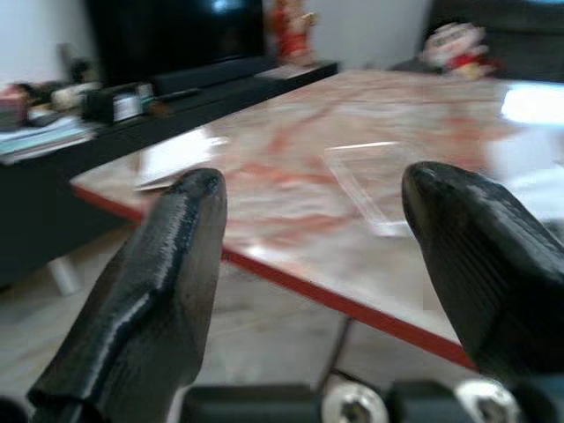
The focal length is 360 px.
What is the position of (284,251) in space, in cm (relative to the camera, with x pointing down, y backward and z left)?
(3.4, -27.7, -0.3)

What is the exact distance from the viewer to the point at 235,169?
0.41 metres

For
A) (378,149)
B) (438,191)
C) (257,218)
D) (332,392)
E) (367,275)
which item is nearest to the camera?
(332,392)

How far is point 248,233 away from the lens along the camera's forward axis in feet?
0.98

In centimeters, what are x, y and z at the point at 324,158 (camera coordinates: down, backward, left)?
(-5.9, -43.1, -5.4)

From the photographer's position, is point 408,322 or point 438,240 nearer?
point 438,240

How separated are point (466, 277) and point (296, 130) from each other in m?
0.48

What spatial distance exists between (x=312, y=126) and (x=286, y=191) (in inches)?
8.41

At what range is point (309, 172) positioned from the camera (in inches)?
15.71

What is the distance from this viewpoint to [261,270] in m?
0.27

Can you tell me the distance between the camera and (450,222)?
73mm

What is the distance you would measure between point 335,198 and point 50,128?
34.89 inches

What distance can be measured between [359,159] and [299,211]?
13.3cm

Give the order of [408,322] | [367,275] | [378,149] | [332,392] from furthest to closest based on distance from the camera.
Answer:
[378,149] → [367,275] → [408,322] → [332,392]

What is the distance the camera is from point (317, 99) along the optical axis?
734 millimetres

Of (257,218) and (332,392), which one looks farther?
(257,218)

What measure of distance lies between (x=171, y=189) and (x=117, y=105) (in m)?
1.13

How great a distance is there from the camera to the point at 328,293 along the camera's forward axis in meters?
0.24

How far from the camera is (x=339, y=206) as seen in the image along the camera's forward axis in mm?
331

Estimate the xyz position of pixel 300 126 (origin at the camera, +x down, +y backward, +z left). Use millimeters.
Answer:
(-123, -546, -32)

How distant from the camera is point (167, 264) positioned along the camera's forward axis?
0.06m

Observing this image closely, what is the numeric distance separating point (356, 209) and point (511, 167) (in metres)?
0.16

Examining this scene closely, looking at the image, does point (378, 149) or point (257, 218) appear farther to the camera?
point (378, 149)
